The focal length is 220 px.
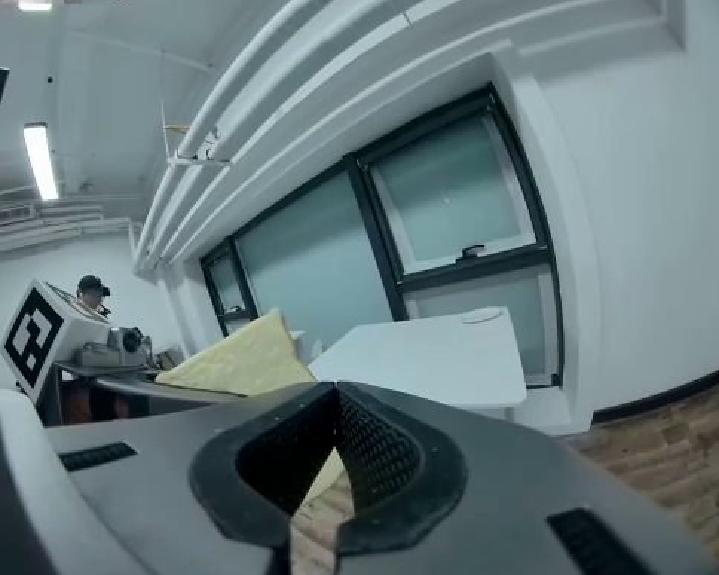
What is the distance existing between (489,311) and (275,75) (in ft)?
4.593

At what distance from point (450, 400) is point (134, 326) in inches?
161.80

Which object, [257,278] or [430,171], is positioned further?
[257,278]

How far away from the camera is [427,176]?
1.190 metres

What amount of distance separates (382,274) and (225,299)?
2403 millimetres

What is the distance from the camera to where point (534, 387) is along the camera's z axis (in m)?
1.156

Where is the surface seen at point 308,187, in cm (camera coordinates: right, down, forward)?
(-37.6, -74.9, 156.0)

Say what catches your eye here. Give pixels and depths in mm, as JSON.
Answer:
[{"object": "tabletop", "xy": [430, 354], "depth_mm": 764}, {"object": "plate", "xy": [485, 317], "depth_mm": 880}]

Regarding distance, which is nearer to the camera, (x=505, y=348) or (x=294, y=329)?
(x=505, y=348)

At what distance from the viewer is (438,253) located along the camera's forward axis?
4.245 feet

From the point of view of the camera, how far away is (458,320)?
964 millimetres

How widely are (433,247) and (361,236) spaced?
0.476 metres

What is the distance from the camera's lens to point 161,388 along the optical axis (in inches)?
3.90

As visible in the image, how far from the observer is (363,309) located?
1668mm

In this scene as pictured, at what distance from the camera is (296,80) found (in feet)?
2.494

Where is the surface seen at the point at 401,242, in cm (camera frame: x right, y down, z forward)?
(26.6, -27.6, 138.1)

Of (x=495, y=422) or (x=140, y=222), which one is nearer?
(x=495, y=422)

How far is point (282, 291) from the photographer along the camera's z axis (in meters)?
2.072
